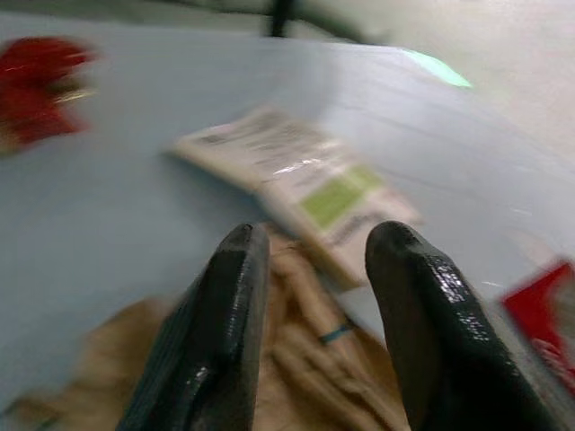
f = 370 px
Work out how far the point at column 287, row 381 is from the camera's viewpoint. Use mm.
134 millimeters
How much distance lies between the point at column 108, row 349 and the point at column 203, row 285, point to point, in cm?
7.7 centimeters
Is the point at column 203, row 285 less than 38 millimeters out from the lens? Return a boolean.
false
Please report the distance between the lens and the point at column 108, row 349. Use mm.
121 millimeters
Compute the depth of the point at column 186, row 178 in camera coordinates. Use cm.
20.4 centimeters
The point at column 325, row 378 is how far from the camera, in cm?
13.1 centimeters
